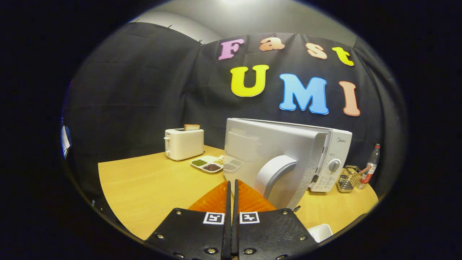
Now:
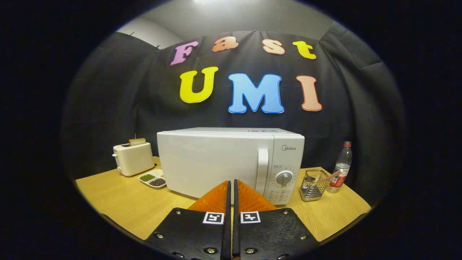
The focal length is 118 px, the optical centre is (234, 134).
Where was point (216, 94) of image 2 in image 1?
[267, 91]
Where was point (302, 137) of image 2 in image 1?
[350, 133]
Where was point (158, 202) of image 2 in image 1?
[212, 186]
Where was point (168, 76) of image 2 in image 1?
[217, 69]
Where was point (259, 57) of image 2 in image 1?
[305, 60]
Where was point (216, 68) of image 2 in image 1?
[267, 67]
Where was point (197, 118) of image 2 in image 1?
[249, 112]
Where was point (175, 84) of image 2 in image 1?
[226, 78]
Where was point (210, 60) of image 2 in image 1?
[259, 59]
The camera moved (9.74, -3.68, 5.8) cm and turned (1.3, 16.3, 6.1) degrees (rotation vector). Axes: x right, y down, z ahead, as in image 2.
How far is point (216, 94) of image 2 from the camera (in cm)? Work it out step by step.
In image 1: (267, 91)
Lens distortion: too large to triangulate
Estimated depth ~ 71.7 cm
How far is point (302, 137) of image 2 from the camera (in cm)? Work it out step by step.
In image 1: (350, 133)
Lens distortion: too large to triangulate
Estimated depth ~ 23.4 cm
